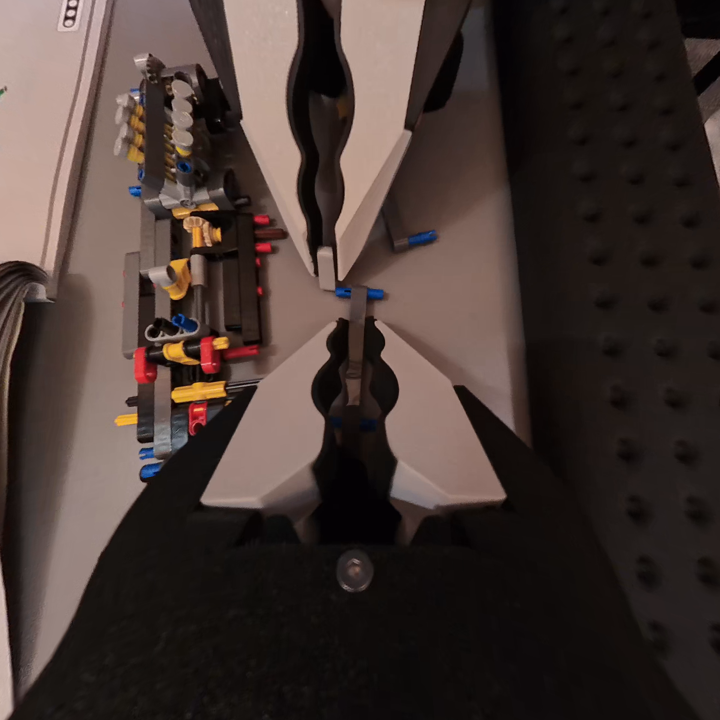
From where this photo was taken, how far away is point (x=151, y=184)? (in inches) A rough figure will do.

about 5 inches

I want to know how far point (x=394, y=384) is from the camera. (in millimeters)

about 98 millimeters

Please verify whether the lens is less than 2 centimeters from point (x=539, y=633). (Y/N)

N

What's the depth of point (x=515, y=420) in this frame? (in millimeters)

about 144 millimeters

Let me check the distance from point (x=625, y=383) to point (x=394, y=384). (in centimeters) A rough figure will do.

about 10 centimeters

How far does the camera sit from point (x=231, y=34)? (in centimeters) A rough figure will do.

about 10 centimeters

